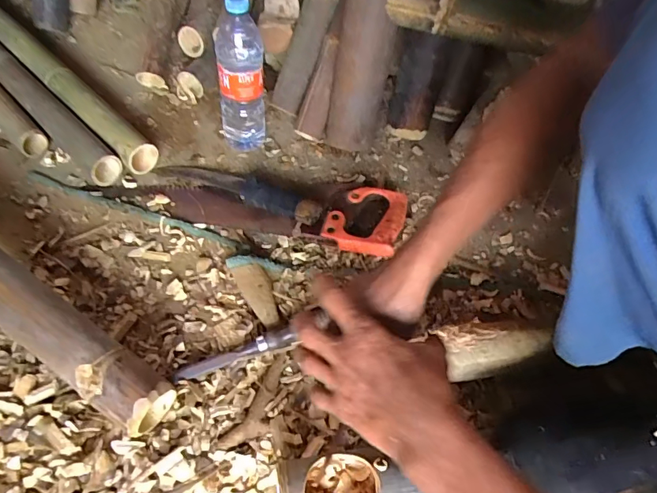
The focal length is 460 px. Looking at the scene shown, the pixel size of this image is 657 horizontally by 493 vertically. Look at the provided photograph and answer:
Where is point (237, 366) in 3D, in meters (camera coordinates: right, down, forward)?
(-0.112, 0.147, 0.553)

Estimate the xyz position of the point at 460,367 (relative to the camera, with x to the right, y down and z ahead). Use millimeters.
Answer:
(147, 136, 518)

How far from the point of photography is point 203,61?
793mm

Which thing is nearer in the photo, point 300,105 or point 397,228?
point 397,228

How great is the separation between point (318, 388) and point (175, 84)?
0.68 m

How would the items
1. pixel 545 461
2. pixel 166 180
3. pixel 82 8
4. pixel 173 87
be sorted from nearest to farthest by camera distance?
pixel 545 461, pixel 166 180, pixel 173 87, pixel 82 8

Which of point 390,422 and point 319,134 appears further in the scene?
point 319,134

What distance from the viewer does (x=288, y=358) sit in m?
0.56

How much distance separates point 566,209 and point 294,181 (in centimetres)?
42.4

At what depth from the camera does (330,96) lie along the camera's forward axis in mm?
767

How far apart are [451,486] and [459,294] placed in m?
0.36

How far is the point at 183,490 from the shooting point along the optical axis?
0.47 m

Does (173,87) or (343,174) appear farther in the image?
(173,87)

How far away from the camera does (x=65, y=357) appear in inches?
18.85

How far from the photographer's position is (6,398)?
1.660 ft

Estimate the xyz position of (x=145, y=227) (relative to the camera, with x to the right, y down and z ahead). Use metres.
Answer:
(-0.274, -0.028, 0.670)

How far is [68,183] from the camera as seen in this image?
71.6 centimetres

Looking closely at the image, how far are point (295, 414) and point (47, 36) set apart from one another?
0.94 meters

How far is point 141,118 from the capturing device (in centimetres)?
80.5

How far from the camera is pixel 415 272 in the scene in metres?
0.41

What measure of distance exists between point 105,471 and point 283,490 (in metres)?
0.20

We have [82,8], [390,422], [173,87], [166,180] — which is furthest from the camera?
[82,8]

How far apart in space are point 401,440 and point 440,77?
570 millimetres
